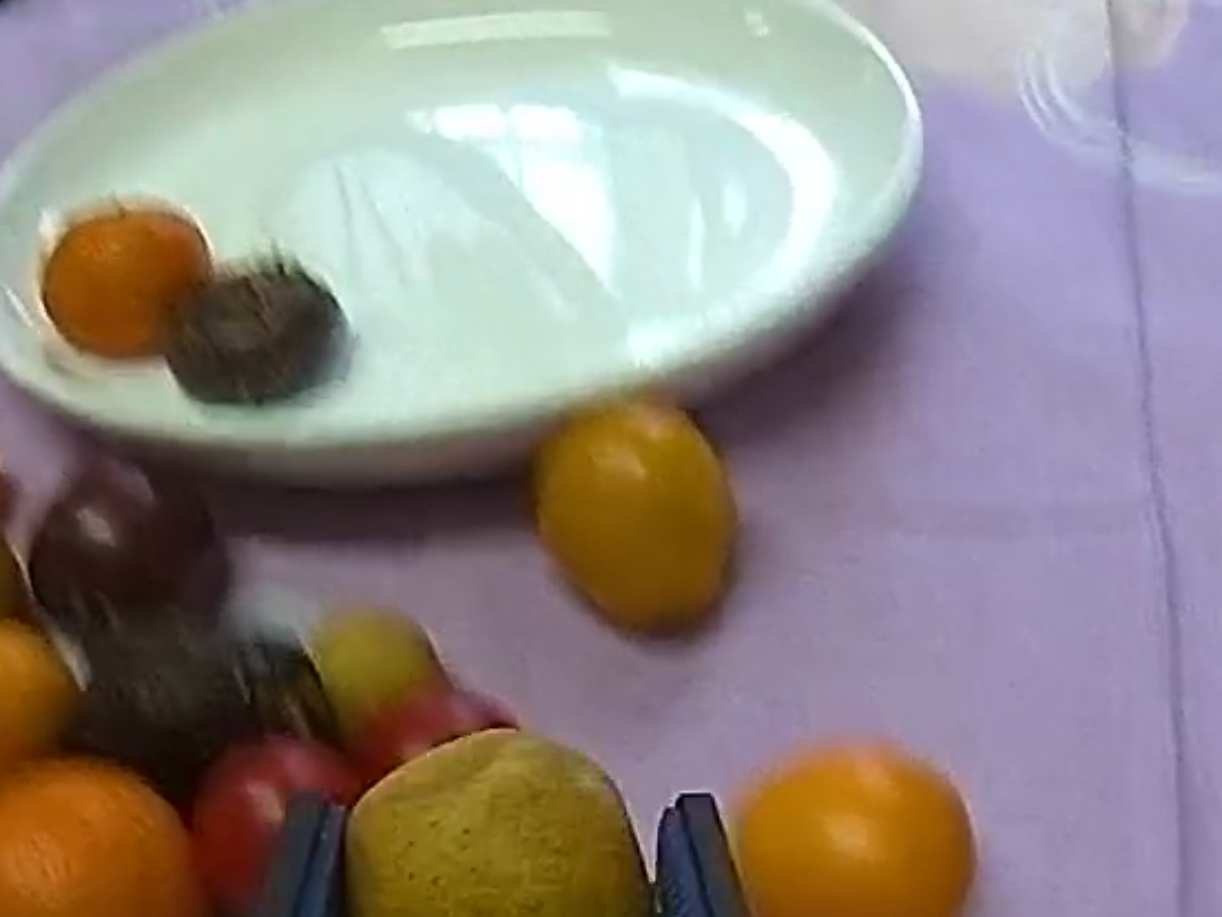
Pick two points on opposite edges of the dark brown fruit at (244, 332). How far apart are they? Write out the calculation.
True size ≈ 4.1 cm
Edges: (169, 332), (342, 332)
Apparent size = 342 - 169 = 173 px
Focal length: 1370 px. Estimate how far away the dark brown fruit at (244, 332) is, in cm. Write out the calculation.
Distance = focal length · true size / apparent size = 1370 · 4.1 / 173 = 32.5 cm
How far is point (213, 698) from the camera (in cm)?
21.6
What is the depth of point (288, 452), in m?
0.267
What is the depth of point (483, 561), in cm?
28.0
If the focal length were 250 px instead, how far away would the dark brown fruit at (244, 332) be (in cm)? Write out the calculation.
Distance = focal length · true size / apparent size = 250 · 4.1 / 173 = 5.9 cm
